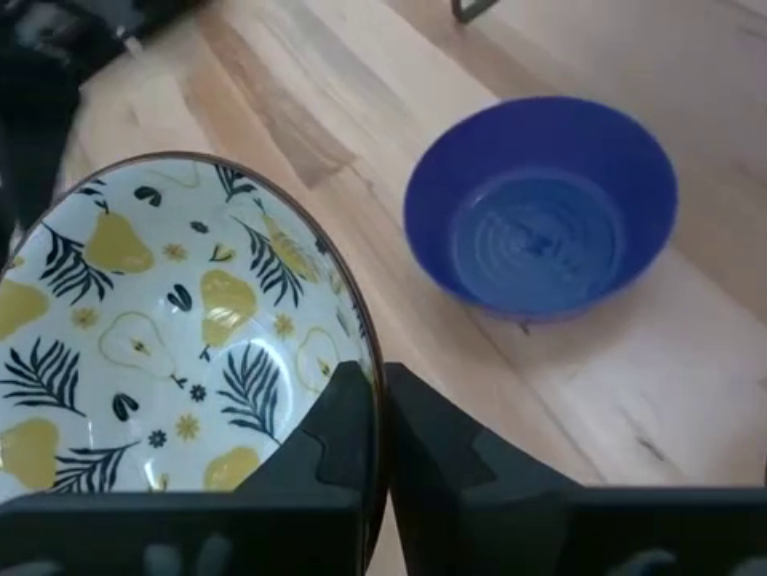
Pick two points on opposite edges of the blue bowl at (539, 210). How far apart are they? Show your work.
Actual size ≈ 11.0 cm
Opposite edges: (485, 111), (597, 301)
Size in the image = √((597 - 485)² + (301 - 111)²) = 221 px
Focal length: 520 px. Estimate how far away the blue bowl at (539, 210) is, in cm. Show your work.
Depth = focal length · actual size / size in the image = 520 · 11.0 / 221 = 25.9 cm
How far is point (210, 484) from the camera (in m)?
0.140
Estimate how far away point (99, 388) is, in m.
0.152
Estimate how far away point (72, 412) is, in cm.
14.9
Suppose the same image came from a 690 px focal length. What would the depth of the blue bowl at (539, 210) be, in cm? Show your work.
Depth = focal length · actual size / size in the image = 690 · 11.0 / 221 = 34.3 cm
